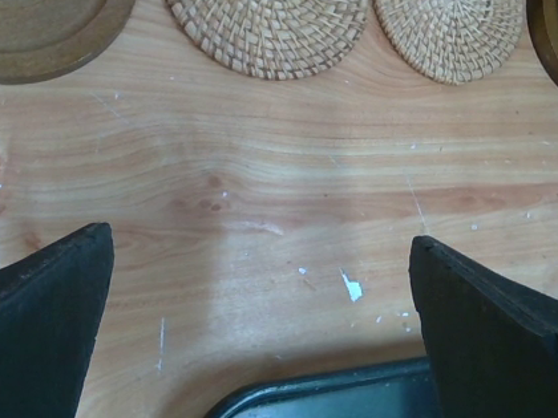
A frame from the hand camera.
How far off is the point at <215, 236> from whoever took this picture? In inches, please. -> It's roughly 9.1 in from the lens.
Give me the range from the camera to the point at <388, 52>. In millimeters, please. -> Somewhere near 269 mm.
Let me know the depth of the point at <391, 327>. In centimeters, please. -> Depth: 26.1 cm.
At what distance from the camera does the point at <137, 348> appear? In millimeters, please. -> Somewhere near 216 mm.
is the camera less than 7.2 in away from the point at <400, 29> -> no
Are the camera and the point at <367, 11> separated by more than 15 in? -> no
